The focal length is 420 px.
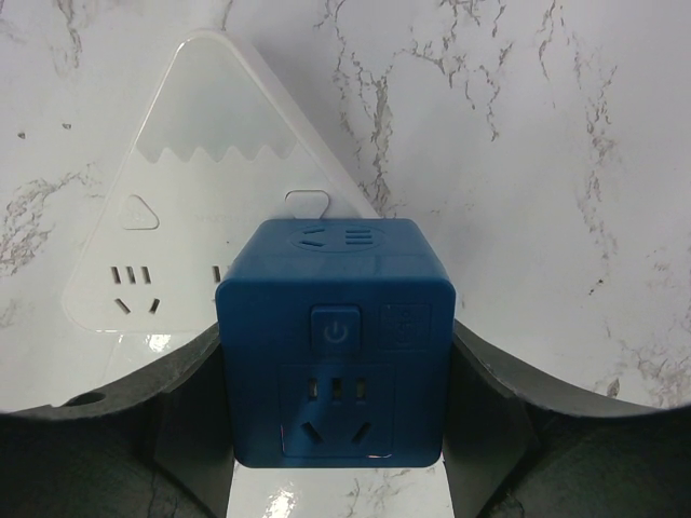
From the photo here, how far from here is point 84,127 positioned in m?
0.193

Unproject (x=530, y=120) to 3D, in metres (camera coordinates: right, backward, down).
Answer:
(0.082, -0.183, -0.061)

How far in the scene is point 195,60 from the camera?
16.0 cm

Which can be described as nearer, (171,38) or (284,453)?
(284,453)

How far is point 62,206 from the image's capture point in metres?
0.201

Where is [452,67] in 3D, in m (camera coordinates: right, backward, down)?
(0.047, -0.180, -0.083)

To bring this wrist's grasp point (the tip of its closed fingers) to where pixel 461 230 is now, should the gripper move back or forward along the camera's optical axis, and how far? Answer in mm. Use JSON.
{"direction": "forward", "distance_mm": 45}

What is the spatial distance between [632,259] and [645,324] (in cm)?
3.3

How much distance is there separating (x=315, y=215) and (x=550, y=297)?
11.8 centimetres

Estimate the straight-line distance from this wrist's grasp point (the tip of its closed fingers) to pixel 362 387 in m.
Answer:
0.041

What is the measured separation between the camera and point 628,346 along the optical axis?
20.1 cm

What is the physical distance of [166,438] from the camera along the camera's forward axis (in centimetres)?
7.6

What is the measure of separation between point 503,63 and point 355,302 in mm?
137

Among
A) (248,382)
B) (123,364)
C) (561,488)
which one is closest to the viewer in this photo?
(561,488)

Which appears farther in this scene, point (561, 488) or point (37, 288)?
point (37, 288)

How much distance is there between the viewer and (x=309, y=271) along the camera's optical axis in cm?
10.8

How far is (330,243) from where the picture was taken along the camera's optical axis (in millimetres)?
133

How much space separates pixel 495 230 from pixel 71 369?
8.83 inches

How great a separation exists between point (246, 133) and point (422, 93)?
7.8 cm

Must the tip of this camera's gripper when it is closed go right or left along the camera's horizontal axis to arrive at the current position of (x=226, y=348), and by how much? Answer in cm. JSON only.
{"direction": "left", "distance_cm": 2.8}

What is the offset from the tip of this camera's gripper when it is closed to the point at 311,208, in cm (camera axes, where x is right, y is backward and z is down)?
(-1.1, -1.8, -4.1)

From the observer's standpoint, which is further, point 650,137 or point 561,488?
point 650,137

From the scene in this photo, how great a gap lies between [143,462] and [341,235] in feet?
0.295

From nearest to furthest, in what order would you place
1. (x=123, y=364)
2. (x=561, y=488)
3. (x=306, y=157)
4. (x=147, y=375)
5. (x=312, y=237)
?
(x=561, y=488) → (x=147, y=375) → (x=312, y=237) → (x=306, y=157) → (x=123, y=364)

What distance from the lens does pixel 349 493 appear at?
0.738ft

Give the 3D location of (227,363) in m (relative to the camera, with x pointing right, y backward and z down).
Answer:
(-0.031, -0.111, 0.027)

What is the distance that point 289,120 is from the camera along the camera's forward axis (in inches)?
6.41
